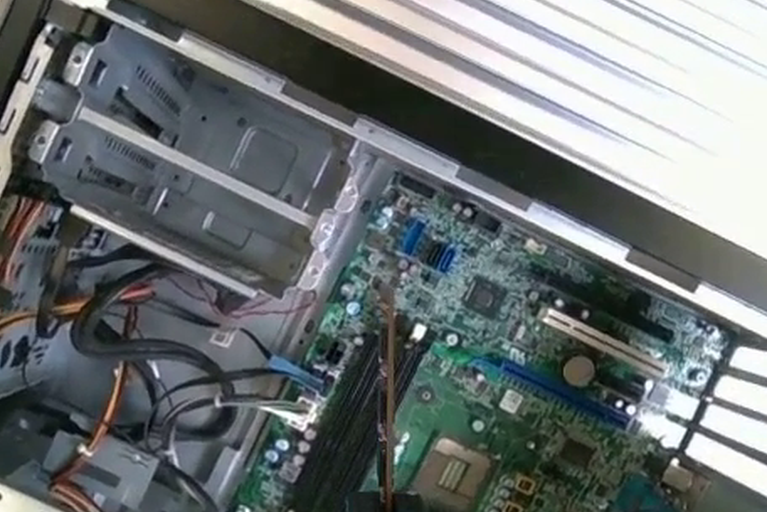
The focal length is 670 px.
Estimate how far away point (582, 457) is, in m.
0.425
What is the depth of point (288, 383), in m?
0.417
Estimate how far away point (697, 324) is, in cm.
42.1
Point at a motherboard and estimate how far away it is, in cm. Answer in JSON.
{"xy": [535, 362], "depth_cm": 42.1}
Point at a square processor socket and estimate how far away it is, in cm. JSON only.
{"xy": [454, 472], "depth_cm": 42.5}
